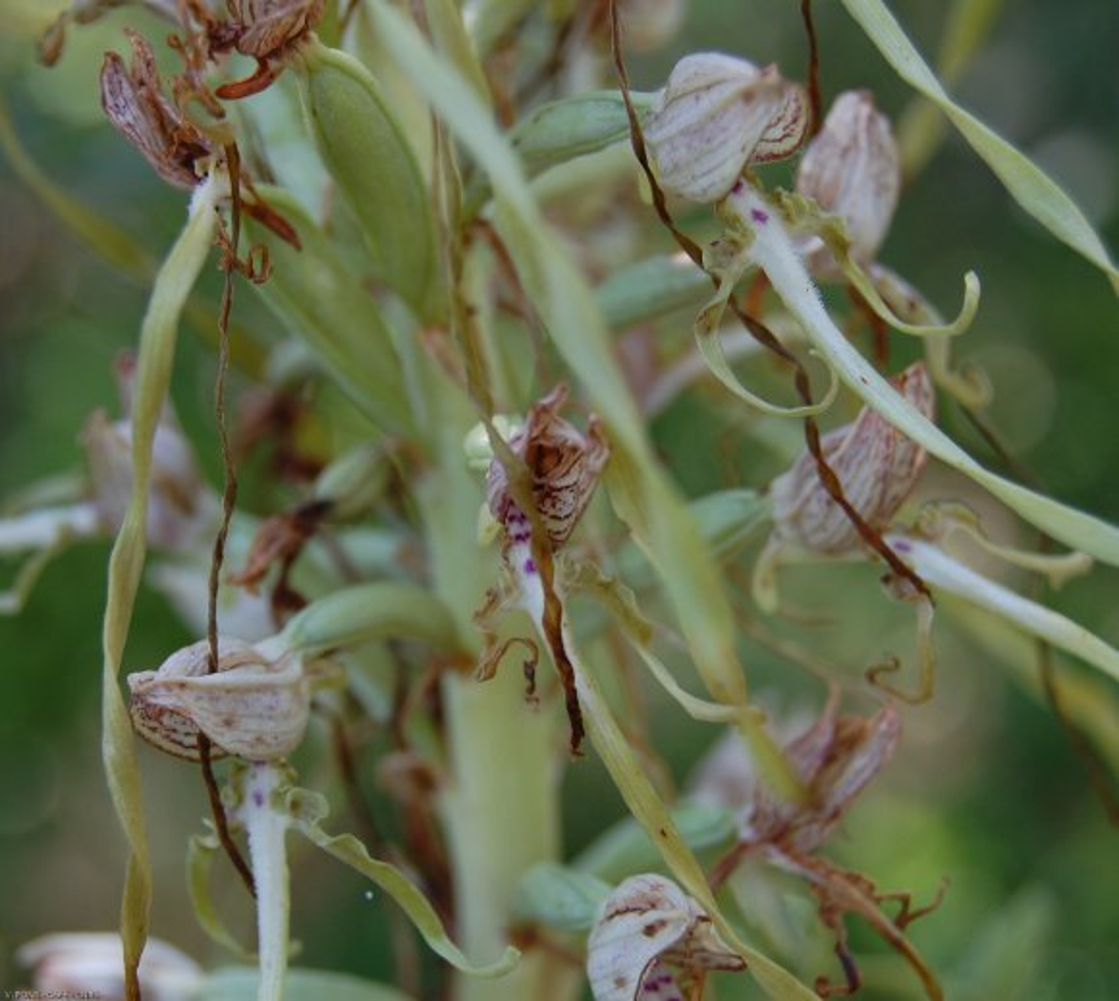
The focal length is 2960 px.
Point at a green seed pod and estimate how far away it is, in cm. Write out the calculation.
Position in the image: (373, 172)
Opposite edges: (317, 45), (435, 313)
Apparent size = sqrt((435 - 317)**2 + (313 - 45)**2) = 293 px
Real size ~ 1.7 cm
Depth = focal length * real size / apparent size = 2960 * 1.7 / 293 = 17.2 cm
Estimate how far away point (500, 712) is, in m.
0.193
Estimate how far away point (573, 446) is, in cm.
15.9
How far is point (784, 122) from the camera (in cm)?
16.7
